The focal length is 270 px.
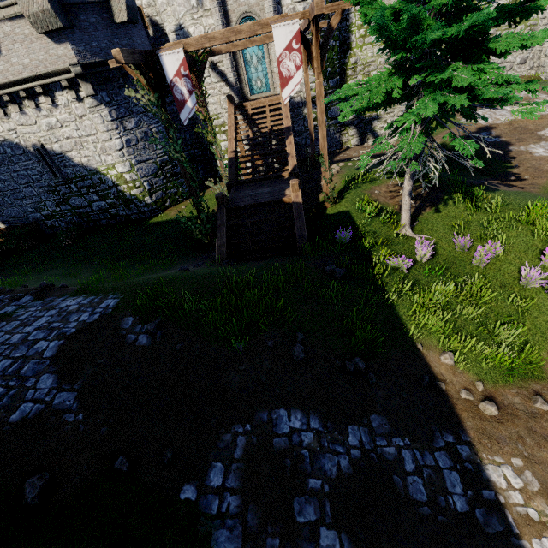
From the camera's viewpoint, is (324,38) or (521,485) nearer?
(521,485)

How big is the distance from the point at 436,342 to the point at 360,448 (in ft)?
10.7

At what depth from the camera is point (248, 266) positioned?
8.89m

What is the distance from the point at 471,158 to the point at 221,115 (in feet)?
52.0

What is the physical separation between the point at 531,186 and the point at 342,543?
15.7m

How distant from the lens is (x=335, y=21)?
8586 mm

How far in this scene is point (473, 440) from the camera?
16.9 ft

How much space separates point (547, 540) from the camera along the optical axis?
4.08 m

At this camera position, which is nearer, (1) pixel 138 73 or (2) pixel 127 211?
(1) pixel 138 73

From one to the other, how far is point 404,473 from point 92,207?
71.2ft

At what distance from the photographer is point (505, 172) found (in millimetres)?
13898

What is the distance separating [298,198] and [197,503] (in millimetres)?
9163

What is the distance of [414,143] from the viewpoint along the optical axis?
7.58 meters

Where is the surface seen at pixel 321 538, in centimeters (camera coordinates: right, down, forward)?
(67, 374, 388)

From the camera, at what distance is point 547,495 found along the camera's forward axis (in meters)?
4.45

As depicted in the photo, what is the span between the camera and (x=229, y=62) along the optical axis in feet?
53.9

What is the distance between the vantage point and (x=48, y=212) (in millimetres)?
18984

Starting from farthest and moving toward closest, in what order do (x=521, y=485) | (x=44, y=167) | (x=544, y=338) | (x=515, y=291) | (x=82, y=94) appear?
(x=44, y=167)
(x=82, y=94)
(x=515, y=291)
(x=544, y=338)
(x=521, y=485)

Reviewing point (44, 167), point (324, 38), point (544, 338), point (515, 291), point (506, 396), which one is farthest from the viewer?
point (44, 167)

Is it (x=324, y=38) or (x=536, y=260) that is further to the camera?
(x=324, y=38)

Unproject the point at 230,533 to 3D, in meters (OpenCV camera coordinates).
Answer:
(-0.60, 3.58, 3.79)

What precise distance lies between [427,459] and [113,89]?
2034cm

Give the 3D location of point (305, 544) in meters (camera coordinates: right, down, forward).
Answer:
(0.43, 3.76, 3.81)
